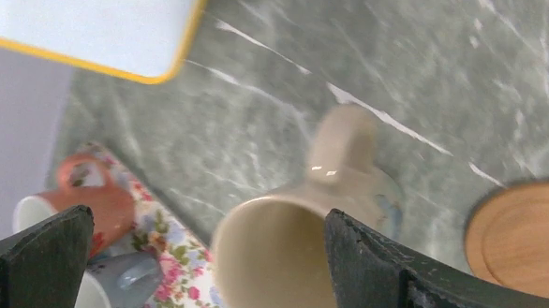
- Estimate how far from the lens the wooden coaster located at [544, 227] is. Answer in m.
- 0.253m
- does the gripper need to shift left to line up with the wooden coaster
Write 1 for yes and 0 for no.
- 0
